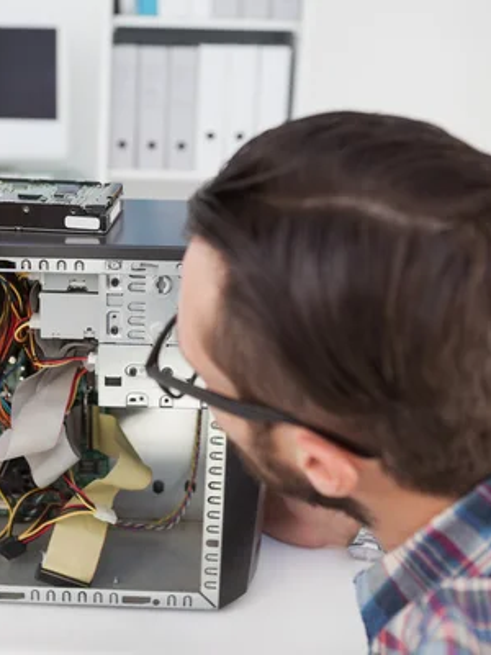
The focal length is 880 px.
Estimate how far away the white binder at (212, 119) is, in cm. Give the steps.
Opposite edges: (213, 44), (212, 175)
Physical span ≈ 36.2 cm
Span in the image = √((213 − 212)² + (175 − 44)²) = 131 px
Distance from the camera = focal length × physical span ÷ span in the image = 880 × 36.2 ÷ 131 = 243.2 cm
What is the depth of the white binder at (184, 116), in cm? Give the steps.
Opposite edges: (183, 47), (180, 170)
Physical span ≈ 34.3 cm
Span in the image = √((183 − 180)² + (170 − 47)²) = 123 px
Distance from the camera = focal length × physical span ÷ span in the image = 880 × 34.3 ÷ 123 = 245.4 cm
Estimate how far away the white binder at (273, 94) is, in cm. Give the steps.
Opposite edges: (276, 46), (272, 127)
Physical span ≈ 22.4 cm
Span in the image = √((276 − 272)² + (127 − 46)²) = 81 px
Distance from the camera = focal length × physical span ÷ span in the image = 880 × 22.4 ÷ 81 = 243.4 cm
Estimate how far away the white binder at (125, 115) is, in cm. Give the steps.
Opposite edges: (124, 44), (122, 170)
Physical span ≈ 34.8 cm
Span in the image = √((124 − 122)² + (170 − 44)²) = 126 px
Distance from the camera = focal length × physical span ÷ span in the image = 880 × 34.8 ÷ 126 = 243.0 cm
